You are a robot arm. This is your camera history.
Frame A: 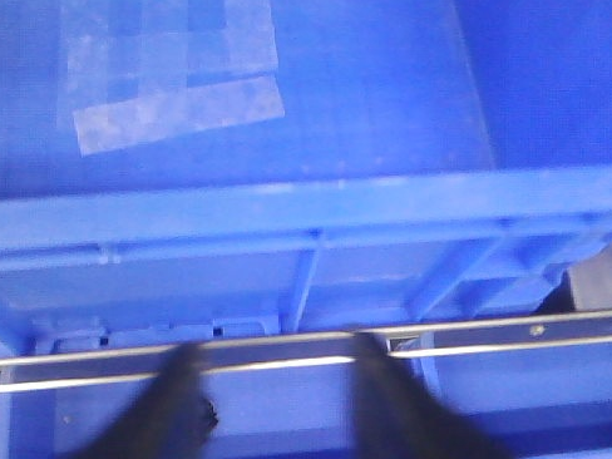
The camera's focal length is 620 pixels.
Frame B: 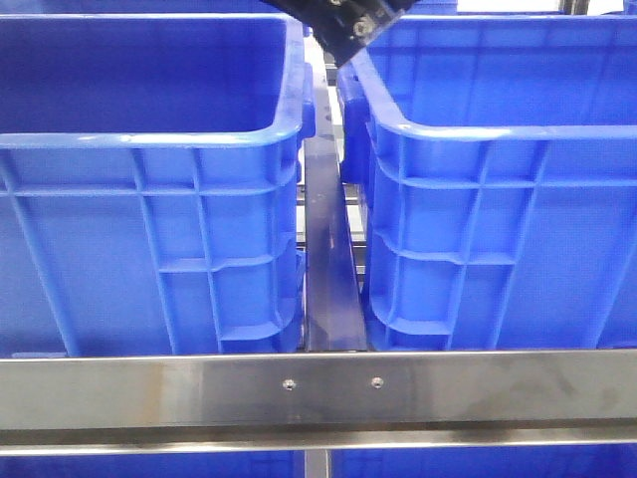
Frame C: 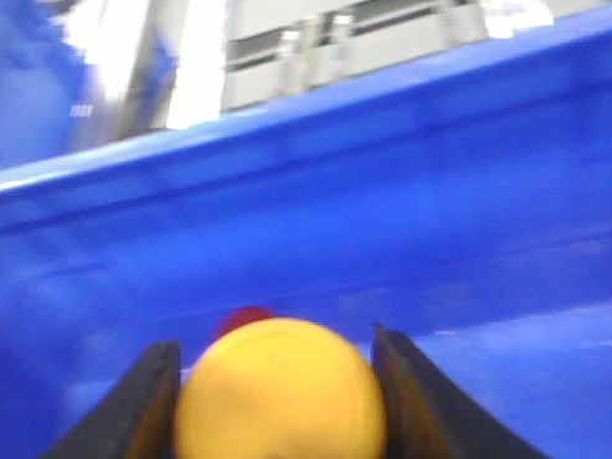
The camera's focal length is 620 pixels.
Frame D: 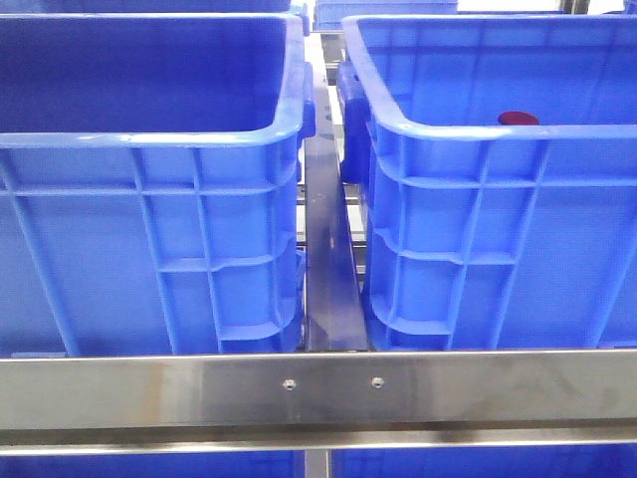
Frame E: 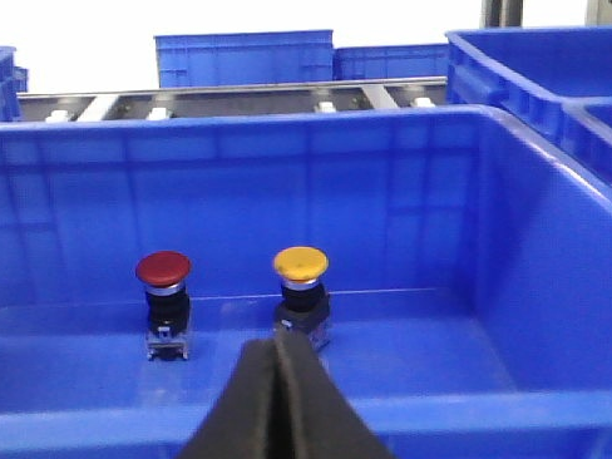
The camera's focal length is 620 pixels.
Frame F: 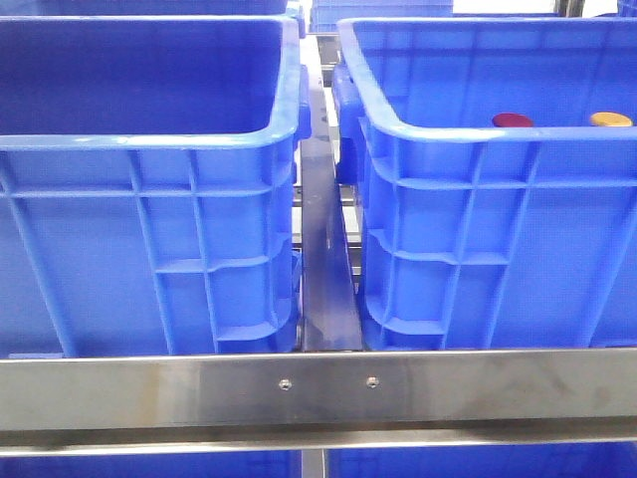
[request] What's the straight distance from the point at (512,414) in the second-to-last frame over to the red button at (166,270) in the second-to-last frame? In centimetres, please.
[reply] 28.9
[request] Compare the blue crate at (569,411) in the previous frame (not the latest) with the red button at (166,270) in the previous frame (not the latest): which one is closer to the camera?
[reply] blue crate
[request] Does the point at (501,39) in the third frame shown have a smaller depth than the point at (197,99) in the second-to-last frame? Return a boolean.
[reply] True
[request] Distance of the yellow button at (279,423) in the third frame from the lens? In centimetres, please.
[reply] 10.4
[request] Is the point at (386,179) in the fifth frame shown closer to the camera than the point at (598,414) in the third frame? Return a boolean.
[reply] False
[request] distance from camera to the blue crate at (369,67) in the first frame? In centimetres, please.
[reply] 40.1
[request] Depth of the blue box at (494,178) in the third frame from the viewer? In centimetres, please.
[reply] 33.1
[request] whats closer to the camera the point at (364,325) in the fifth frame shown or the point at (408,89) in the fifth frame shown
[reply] point at (364,325) in the fifth frame shown
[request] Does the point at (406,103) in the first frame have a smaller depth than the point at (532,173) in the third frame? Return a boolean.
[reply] False
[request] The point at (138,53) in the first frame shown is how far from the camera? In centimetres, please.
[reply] 39.0
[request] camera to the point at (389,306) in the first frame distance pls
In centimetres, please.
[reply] 32.7
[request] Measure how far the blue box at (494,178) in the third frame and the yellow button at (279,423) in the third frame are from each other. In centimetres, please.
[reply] 25.5
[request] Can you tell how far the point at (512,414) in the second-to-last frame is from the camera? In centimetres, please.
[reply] 19.1
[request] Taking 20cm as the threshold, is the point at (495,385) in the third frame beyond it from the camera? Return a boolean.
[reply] True
